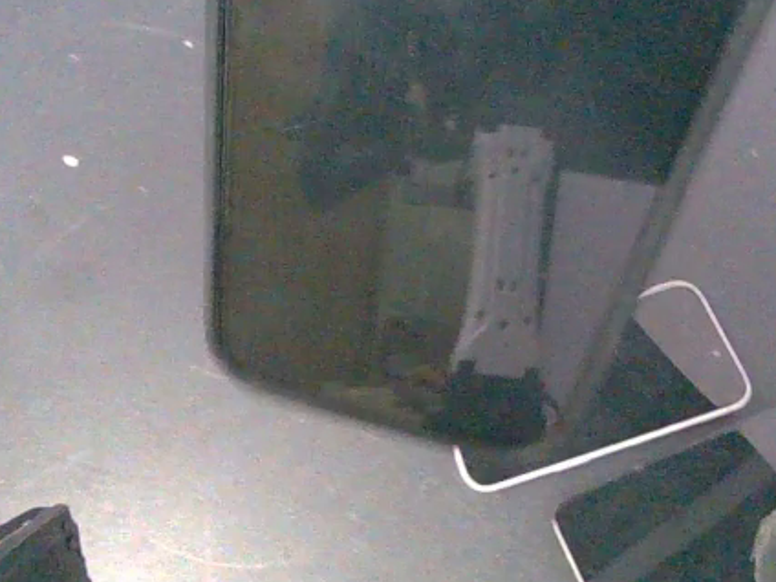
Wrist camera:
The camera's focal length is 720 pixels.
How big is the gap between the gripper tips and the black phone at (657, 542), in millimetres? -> The fingertips are 266 mm from the black phone at (657, 542).
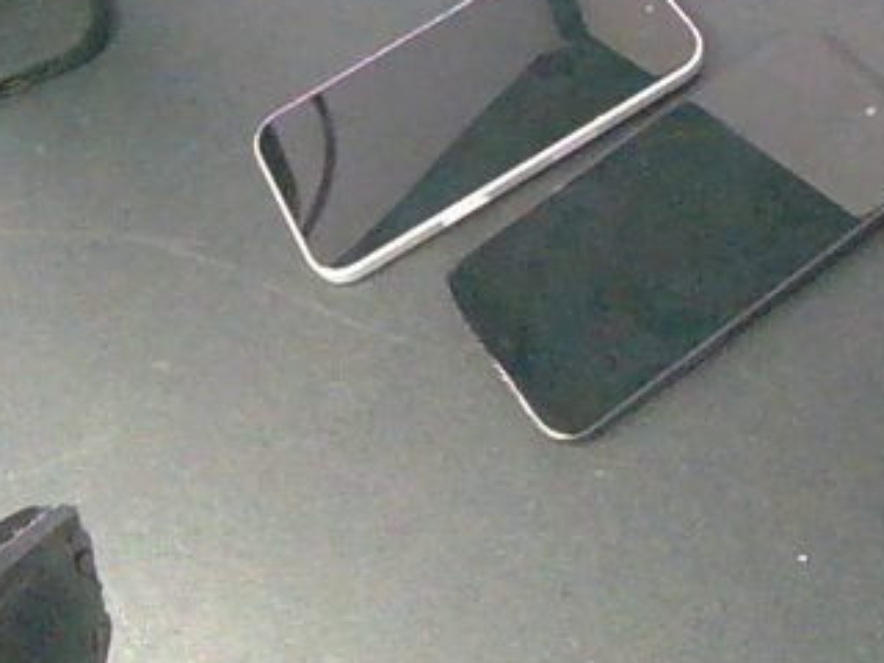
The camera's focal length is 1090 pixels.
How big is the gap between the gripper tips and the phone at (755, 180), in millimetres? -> The fingertips are 247 mm from the phone at (755, 180).
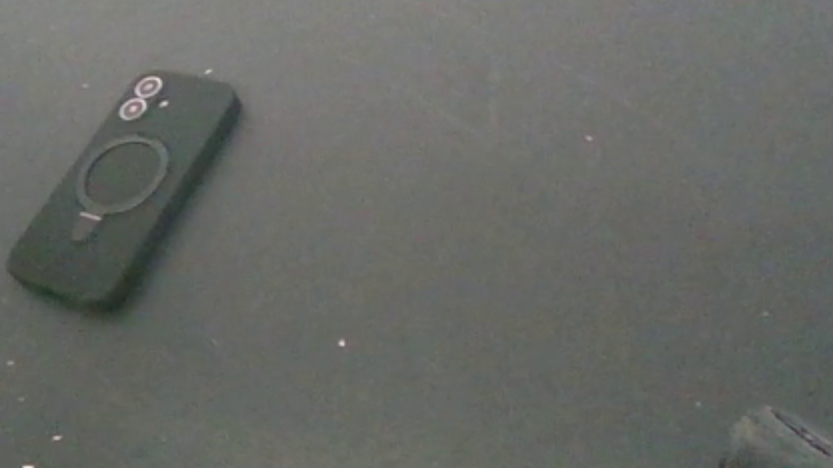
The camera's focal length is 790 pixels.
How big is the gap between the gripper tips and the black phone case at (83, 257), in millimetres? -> The fingertips are 339 mm from the black phone case at (83, 257).
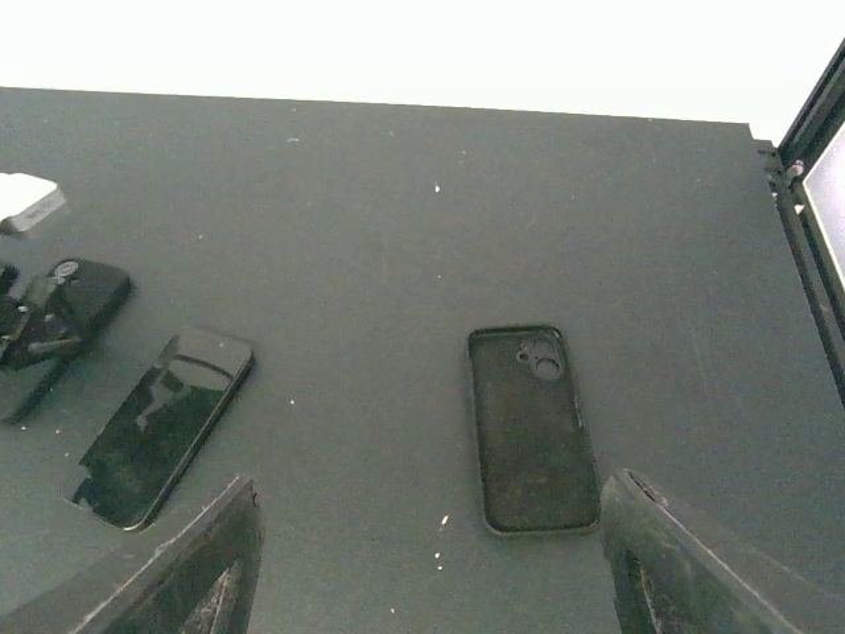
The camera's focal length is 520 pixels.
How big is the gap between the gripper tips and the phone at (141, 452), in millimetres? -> The fingertips are 329 mm from the phone at (141, 452).
